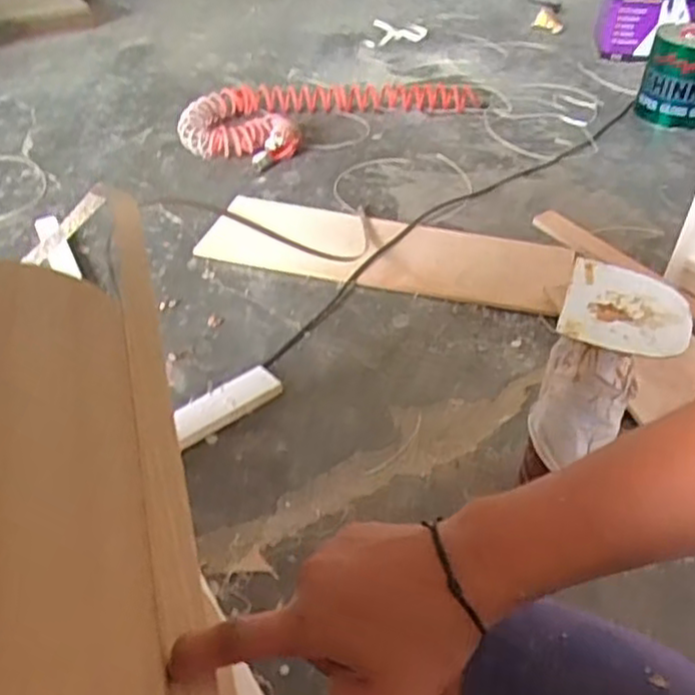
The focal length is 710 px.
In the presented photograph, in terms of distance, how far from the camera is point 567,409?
74.3cm

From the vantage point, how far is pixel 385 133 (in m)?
1.702

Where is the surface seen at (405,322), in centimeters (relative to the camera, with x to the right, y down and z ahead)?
(9.6, -4.1, 119.2)

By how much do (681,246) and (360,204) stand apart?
61.2cm

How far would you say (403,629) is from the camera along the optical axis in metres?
0.326

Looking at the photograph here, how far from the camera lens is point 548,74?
2130mm

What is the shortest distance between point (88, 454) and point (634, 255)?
3.835 ft

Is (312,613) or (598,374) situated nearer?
(312,613)

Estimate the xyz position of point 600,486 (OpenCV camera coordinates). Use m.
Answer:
(0.119, 0.065, 0.334)

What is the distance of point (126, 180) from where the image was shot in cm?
152.3

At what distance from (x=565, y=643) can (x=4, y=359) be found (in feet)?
1.365

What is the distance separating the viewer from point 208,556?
0.860 meters

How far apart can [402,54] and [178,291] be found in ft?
4.259

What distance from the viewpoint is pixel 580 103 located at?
1911 millimetres

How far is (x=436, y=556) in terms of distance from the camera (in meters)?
0.338

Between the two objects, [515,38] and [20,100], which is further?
[515,38]

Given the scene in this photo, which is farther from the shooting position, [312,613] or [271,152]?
[271,152]

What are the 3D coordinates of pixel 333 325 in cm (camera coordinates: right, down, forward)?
(-2.2, -3.5, 116.4)

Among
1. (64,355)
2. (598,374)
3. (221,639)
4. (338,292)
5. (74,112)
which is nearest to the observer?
(221,639)

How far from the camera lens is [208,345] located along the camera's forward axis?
3.783 ft

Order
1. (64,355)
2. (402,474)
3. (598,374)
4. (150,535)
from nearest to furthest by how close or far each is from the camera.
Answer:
(150,535) < (64,355) < (598,374) < (402,474)

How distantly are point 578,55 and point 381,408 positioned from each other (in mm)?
1587

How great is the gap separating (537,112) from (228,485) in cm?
130.9
